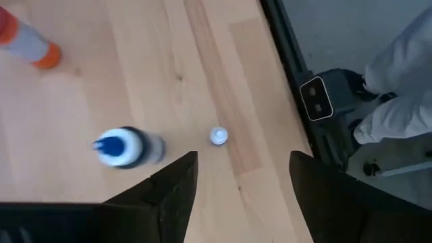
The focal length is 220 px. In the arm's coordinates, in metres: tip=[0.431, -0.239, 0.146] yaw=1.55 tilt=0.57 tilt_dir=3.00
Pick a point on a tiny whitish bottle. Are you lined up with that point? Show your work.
Tiny whitish bottle: pixel (217, 135)
Where the gripper would land: (218, 166)
Offset right in the picture ~ -0.004 m
Offset up in the picture ~ 0.030 m
Picture right, in the arm's axes = (cos(yaw), sin(yaw)) = (cos(1.55), sin(1.55)) = (0.021, 1.000)
Picture up, in the arm's axes = (-sin(yaw), cos(yaw)) = (-1.000, 0.021)
Move = offset right * picture right + offset up * picture up = -0.004 * (0.021, 1.000) + 0.030 * (-1.000, 0.021) = (-0.030, -0.003) m
Target = tip + move = (0.431, -0.239) + (-0.030, -0.003) = (0.401, -0.242) m
Length of the move = sqrt((-0.030)**2 + (-0.003)**2) = 0.030 m
Lined up (within 0.02 m)? 0.030 >= 0.02, so no
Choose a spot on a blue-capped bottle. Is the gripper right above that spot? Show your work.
Blue-capped bottle: pixel (126, 148)
Where the gripper would land: (218, 166)
Offset right in the picture ~ -0.070 m
Offset up in the picture ~ 0.012 m
Picture right, in the arm's axes = (cos(yaw), sin(yaw)) = (cos(1.55), sin(1.55)) = (0.021, 1.000)
Picture up, in the arm's axes = (-sin(yaw), cos(yaw)) = (-1.000, 0.021)
Move = offset right * picture right + offset up * picture up = -0.070 * (0.021, 1.000) + 0.012 * (-1.000, 0.021) = (-0.013, -0.070) m
Target = tip + move = (0.431, -0.239) + (-0.013, -0.070) = (0.418, -0.309) m
Length of the move = sqrt((-0.013)**2 + (-0.070)**2) = 0.071 m
Lined up (within 0.02 m)? 0.071 >= 0.02, so no
